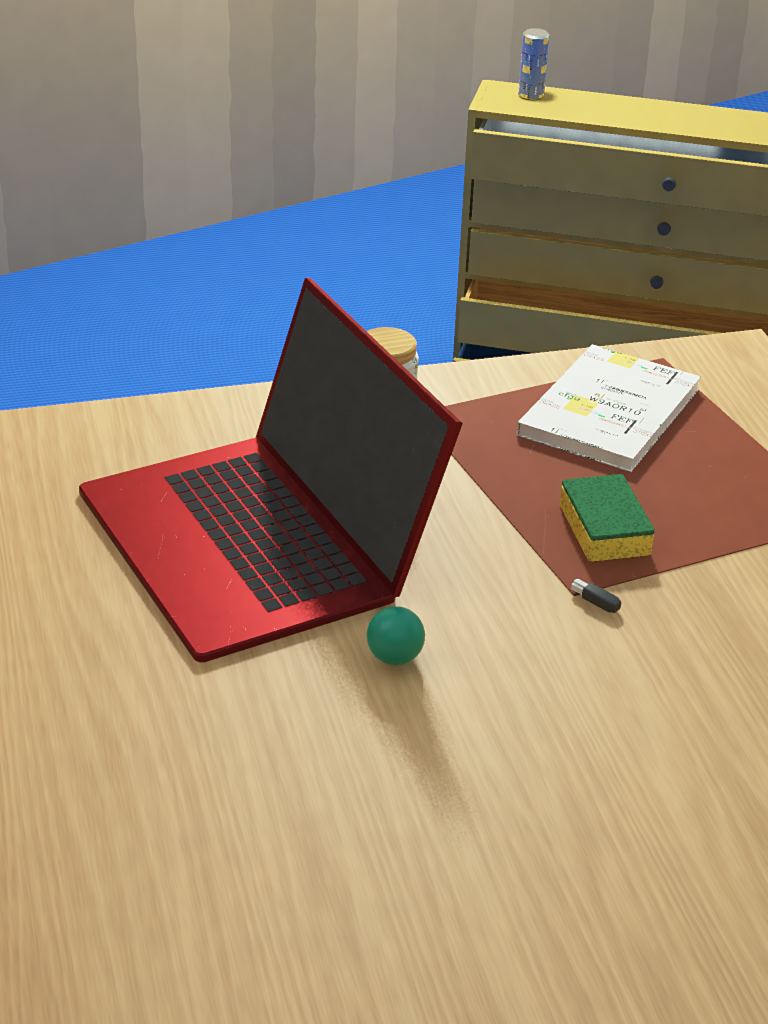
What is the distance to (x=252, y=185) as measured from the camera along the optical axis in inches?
177.08

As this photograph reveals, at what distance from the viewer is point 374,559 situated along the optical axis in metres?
1.833

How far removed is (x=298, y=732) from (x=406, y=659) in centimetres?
13.2

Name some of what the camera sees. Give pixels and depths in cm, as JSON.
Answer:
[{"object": "plug", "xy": [597, 596], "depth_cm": 180.9}, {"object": "ball", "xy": [395, 635], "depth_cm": 169.8}]

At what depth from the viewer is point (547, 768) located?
162.3cm

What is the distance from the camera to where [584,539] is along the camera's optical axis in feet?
6.173

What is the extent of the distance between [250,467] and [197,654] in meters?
0.323

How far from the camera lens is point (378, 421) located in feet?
6.000

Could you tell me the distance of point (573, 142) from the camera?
350.2 cm

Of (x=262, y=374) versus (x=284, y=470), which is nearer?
(x=284, y=470)

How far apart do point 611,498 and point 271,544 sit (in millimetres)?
367

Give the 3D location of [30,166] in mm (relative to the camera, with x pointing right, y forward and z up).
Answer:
(-817, 4134, 799)

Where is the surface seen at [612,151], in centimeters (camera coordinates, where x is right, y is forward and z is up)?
(44.6, 348.9, 70.3)

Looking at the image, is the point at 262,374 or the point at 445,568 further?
the point at 262,374

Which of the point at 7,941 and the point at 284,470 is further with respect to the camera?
the point at 284,470

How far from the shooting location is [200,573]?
1.823 m

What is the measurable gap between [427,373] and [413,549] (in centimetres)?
45.1

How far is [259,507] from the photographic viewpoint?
1.919 metres
